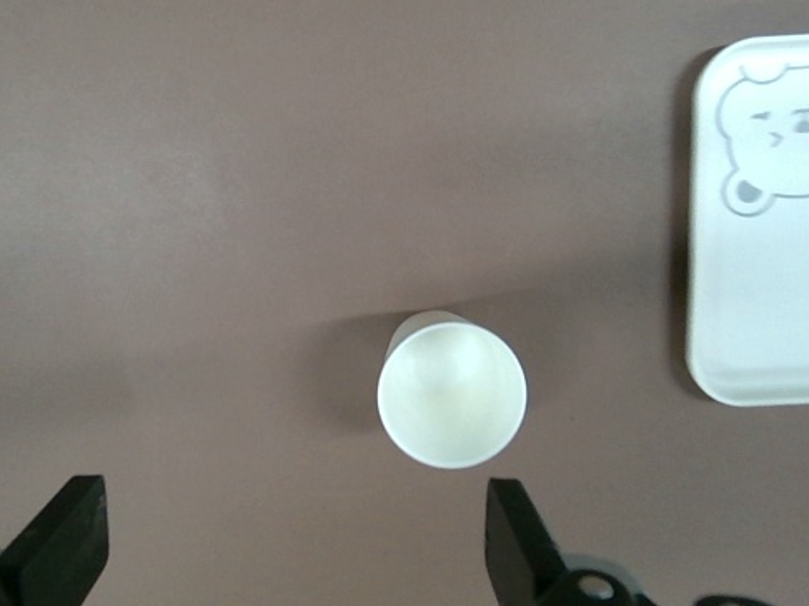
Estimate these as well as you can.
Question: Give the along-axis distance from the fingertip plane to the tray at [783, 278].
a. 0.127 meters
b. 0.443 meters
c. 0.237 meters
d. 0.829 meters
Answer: c.

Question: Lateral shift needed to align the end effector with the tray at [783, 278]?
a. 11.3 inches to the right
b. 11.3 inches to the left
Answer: a.

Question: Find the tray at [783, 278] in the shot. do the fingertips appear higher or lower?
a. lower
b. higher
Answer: a.

